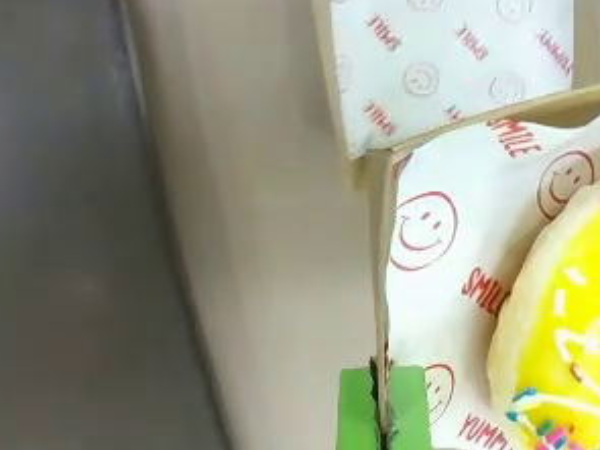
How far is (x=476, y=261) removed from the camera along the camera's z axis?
0.489ft

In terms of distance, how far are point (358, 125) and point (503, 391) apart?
23.6cm

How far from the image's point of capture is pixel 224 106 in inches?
14.83

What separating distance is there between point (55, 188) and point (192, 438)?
174mm

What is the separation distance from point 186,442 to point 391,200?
1.149ft

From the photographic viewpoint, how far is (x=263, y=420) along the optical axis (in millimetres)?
441

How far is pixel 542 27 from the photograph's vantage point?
347 mm

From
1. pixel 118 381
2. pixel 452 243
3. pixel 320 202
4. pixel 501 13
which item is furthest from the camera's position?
pixel 118 381

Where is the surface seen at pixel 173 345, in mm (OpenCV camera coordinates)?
(-74, 70, 421)

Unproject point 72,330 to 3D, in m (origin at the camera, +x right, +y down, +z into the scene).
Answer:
(-0.136, 0.063, 0.424)

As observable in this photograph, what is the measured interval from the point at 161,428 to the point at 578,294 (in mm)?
348

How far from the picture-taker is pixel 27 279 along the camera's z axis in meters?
0.415

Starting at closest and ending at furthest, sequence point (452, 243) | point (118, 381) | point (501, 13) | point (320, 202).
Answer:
point (452, 243) → point (501, 13) → point (320, 202) → point (118, 381)

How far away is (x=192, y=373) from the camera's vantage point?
0.427 m

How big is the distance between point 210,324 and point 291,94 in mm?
141

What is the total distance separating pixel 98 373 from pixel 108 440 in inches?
2.00

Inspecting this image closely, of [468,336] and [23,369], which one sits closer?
[468,336]

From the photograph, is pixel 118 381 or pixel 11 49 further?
pixel 118 381

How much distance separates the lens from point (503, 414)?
0.515 ft

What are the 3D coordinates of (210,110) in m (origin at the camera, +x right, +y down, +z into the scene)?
(-0.047, -0.059, 0.378)

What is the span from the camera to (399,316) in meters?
0.150

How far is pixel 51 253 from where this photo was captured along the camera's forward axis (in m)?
0.408

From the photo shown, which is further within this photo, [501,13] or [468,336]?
[501,13]
